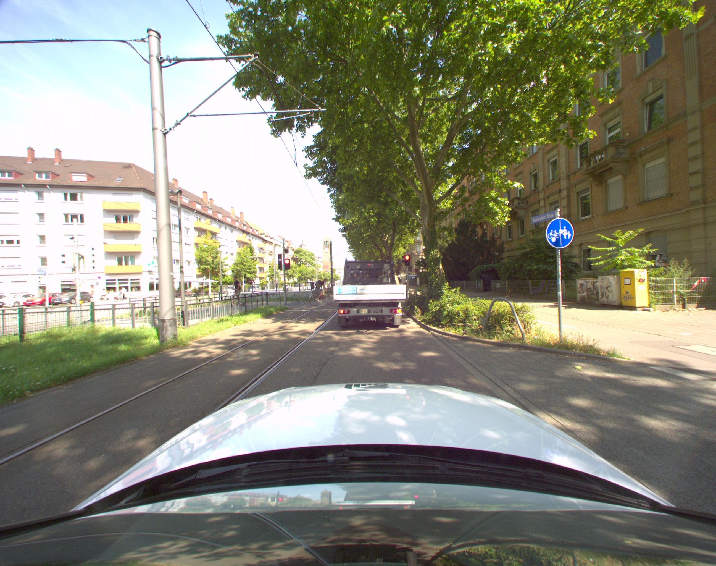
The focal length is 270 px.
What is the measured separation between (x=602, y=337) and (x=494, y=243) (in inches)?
909

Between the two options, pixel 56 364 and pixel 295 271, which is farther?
pixel 295 271

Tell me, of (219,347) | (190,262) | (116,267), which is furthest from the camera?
(190,262)

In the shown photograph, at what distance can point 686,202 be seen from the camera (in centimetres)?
1271

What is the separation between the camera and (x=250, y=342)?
6.84 metres

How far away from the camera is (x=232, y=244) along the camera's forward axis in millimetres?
63599

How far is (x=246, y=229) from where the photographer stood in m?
72.9

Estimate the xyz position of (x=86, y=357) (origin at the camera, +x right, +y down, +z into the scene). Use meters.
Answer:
(-5.70, 1.54, 5.52)

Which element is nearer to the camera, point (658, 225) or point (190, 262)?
point (658, 225)

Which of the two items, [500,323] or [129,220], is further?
[129,220]

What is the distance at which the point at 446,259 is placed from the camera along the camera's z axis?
28.3 m

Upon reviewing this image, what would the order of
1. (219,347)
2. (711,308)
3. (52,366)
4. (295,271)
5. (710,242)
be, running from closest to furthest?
(52,366)
(219,347)
(711,308)
(710,242)
(295,271)

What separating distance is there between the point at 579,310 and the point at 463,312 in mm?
5391

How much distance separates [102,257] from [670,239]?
56.3 meters

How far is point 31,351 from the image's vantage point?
609 centimetres

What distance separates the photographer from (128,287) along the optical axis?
3742 centimetres

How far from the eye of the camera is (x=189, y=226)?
48.0m

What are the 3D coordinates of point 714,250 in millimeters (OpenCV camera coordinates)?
(15282, -1332, 11637)

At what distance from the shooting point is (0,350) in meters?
6.23

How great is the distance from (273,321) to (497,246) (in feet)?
78.2

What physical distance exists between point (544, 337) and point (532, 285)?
1242 centimetres

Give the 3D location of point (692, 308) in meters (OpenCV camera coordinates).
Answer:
(10.45, 0.86, 8.50)

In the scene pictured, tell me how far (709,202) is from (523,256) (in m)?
7.30
